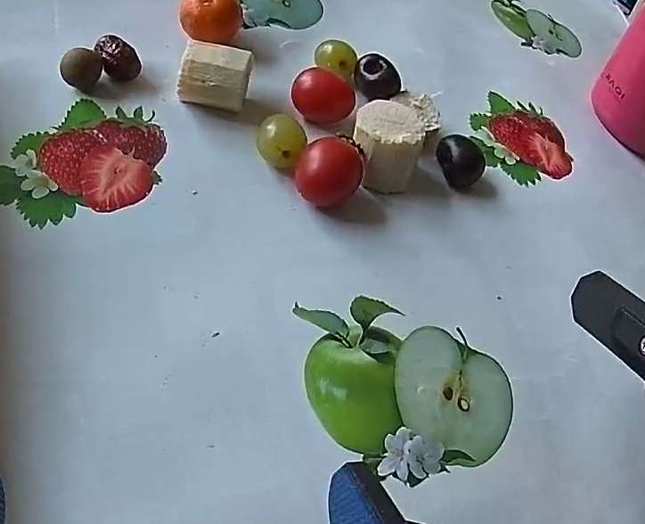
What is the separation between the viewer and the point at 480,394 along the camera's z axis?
219 millimetres

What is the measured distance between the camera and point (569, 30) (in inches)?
17.30

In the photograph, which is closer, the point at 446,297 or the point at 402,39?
the point at 446,297

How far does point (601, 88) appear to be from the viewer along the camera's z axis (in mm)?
361

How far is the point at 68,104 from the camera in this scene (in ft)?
0.81

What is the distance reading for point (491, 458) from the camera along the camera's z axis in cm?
20.3

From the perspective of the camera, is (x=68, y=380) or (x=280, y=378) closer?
(x=68, y=380)

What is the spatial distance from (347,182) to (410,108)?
0.256ft

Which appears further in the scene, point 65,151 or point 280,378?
point 65,151

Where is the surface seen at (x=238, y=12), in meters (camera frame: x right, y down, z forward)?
(-0.039, -0.141, 0.285)

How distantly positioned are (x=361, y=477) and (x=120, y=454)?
99 mm

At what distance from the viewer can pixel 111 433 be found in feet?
0.56

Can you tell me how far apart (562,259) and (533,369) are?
0.07 meters

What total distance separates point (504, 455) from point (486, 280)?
8.3 centimetres

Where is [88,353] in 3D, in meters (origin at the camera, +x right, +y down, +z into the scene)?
(-0.085, 0.033, 0.185)

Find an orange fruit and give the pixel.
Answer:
(209,15)

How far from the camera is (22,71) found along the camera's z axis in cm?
25.1

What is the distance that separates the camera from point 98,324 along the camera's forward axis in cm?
19.2
